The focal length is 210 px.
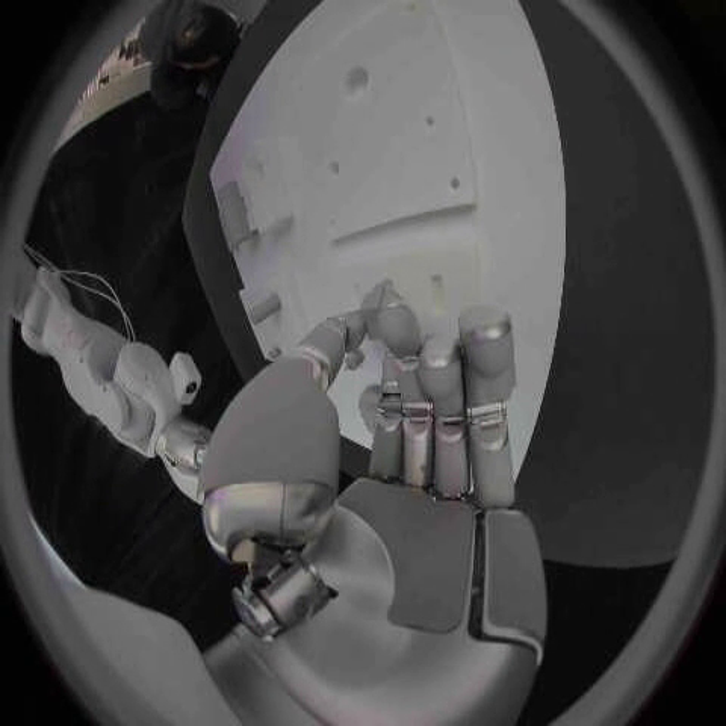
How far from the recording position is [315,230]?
151mm

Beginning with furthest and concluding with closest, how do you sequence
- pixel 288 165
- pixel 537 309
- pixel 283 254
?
pixel 283 254, pixel 288 165, pixel 537 309

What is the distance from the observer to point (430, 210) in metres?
0.10

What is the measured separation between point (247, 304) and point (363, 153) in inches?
9.51

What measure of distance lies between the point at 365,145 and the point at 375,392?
157 mm

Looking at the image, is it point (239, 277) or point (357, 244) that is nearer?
point (357, 244)

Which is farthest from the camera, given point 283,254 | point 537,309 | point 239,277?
point 239,277

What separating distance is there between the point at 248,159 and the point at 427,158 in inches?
6.53

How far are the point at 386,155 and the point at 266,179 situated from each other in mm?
104

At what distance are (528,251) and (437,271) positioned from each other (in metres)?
0.05

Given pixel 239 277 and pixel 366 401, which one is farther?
pixel 239 277

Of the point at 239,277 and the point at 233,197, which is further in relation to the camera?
the point at 239,277

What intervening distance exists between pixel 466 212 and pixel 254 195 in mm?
182

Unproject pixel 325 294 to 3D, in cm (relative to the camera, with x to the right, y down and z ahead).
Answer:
(-3.6, -4.9, 17.7)

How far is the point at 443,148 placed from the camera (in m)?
0.08

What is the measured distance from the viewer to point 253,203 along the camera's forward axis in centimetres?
16.0

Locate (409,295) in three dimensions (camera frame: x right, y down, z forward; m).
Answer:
(0.027, -0.034, 0.127)

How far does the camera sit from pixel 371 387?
198 millimetres

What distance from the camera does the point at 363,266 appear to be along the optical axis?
0.449 ft

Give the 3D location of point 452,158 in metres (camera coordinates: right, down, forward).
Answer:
(0.043, -0.082, 0.077)

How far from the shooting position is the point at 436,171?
0.277ft

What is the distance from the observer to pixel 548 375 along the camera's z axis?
0.10 metres

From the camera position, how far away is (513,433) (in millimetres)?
132
